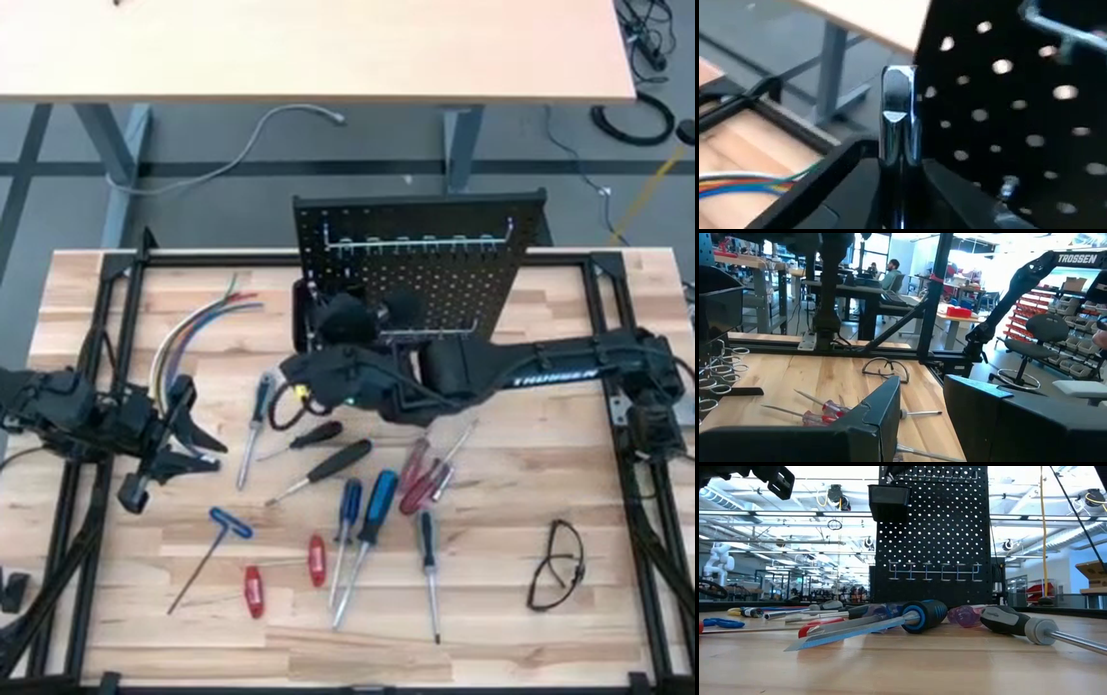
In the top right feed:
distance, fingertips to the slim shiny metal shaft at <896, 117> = 2.3 centimetres.
